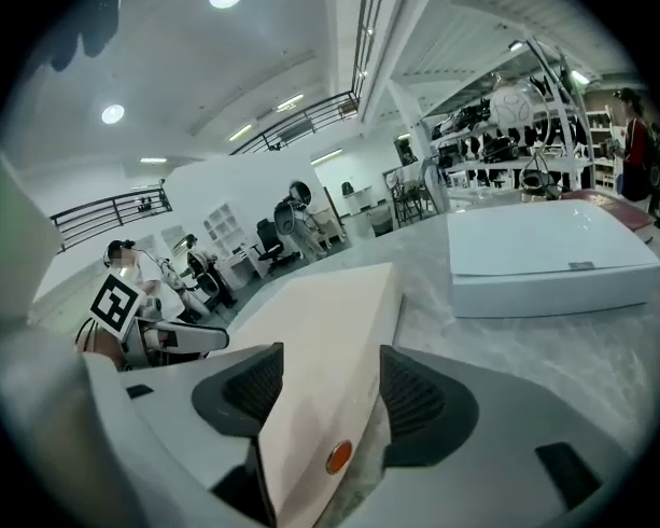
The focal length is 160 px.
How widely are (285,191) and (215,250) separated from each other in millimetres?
2371

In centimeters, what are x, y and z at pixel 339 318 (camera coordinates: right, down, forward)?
(1.2, 6.9, 19.8)

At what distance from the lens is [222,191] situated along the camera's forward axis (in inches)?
125.33

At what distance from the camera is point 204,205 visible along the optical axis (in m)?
3.287

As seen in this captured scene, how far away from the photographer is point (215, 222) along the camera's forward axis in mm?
3338

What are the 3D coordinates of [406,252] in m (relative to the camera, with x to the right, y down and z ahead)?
(0.187, -0.028, 0.374)

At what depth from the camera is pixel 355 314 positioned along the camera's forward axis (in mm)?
192

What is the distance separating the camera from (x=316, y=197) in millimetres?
3288

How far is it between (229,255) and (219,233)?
0.617 metres

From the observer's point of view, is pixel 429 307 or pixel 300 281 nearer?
pixel 429 307

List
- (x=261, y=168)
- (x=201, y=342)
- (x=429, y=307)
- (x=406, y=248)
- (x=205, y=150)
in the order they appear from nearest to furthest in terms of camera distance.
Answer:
(x=201, y=342) → (x=429, y=307) → (x=406, y=248) → (x=261, y=168) → (x=205, y=150)

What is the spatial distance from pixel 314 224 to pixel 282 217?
110.8 centimetres

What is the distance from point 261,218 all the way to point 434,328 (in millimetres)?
3844

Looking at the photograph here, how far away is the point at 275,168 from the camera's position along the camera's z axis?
306.8cm

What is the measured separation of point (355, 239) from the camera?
3.065 meters

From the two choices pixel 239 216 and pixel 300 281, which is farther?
pixel 239 216

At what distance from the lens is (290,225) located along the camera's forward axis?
7.143ft

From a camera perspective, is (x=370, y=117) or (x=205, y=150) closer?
(x=370, y=117)

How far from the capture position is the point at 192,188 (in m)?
3.117

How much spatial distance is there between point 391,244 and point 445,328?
0.323m

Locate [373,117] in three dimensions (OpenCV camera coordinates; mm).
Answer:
(1038, -3561, 3097)

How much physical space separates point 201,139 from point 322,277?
8757 mm

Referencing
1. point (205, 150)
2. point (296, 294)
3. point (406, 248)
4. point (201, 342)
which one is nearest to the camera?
point (201, 342)
